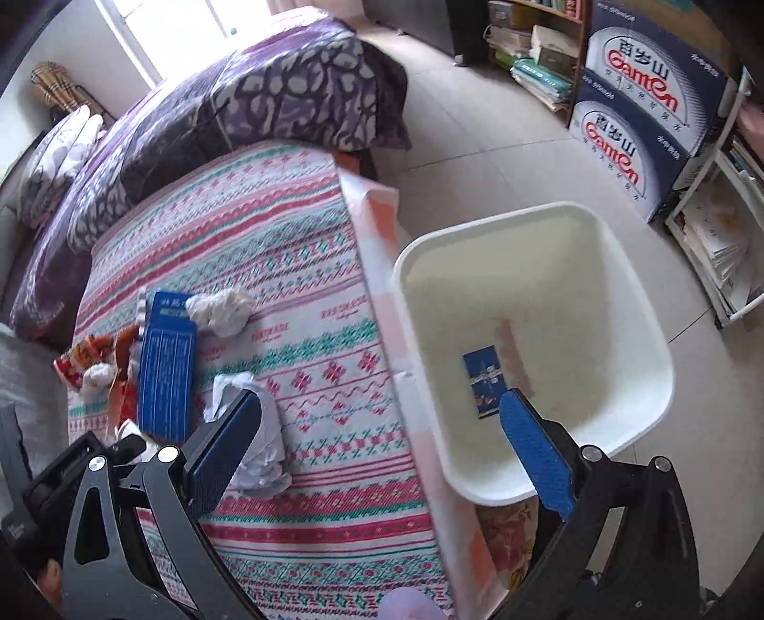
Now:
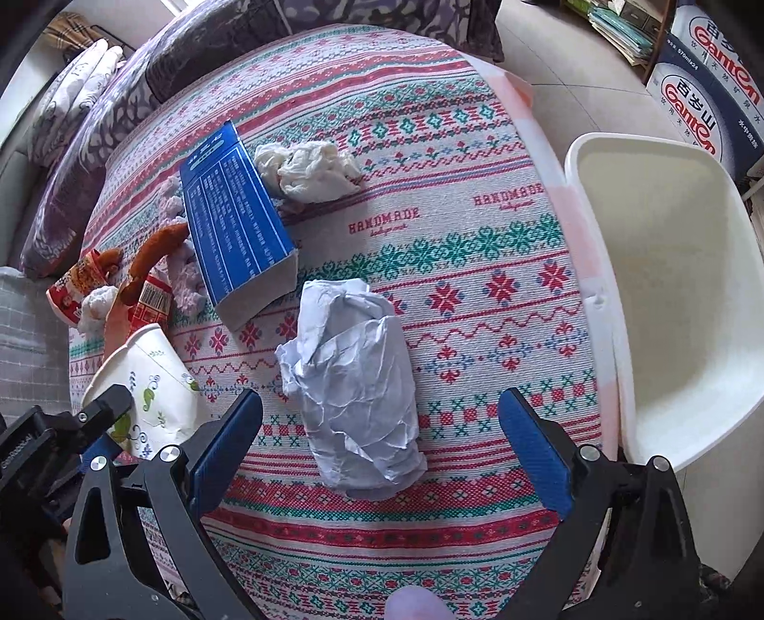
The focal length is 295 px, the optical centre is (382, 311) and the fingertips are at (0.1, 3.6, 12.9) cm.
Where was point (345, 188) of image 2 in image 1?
[246, 317]
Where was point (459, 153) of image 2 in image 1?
[316, 279]
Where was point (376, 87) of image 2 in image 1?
[272, 224]
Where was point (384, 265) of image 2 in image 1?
[268, 362]
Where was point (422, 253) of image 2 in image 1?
[289, 353]
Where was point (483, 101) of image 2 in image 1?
[340, 229]
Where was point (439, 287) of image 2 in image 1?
[298, 374]
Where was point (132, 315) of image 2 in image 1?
[124, 389]
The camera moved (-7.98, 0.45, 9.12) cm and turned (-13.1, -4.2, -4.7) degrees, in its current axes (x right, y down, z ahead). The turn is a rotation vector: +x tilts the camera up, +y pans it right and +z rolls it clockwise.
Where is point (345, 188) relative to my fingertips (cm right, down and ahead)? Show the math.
In image 1: (246, 317)
Lens distortion: too large to triangulate
Estimated depth ~ 15.4 cm
Right of the camera ~ -2.0 cm
Down from the camera ~ -6.9 cm
Offset = (right, down, depth) - fingertips = (-2.0, -6.9, 15.4) - (0.1, 3.6, 12.9) = (-2.1, -10.5, 2.5) cm
Would closing now pinch that exact spot? no
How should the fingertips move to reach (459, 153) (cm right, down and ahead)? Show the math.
In image 1: (316, 279)
Lens distortion: too large to triangulate
Estimated depth ~ 15.2 cm
Right of the camera ~ 4.5 cm
Down from the camera ~ -9.3 cm
Offset = (right, down, depth) - fingertips = (4.5, -9.3, 15.2) - (0.1, 3.6, 12.9) = (4.4, -12.9, 2.3) cm
Would closing now pinch that exact spot? no
